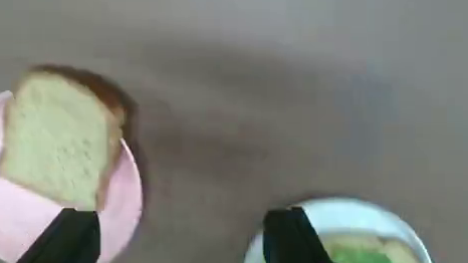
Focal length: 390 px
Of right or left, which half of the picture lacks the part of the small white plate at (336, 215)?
left
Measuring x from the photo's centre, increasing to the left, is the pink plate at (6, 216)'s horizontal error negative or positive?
positive
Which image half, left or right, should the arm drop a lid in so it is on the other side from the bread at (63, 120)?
right
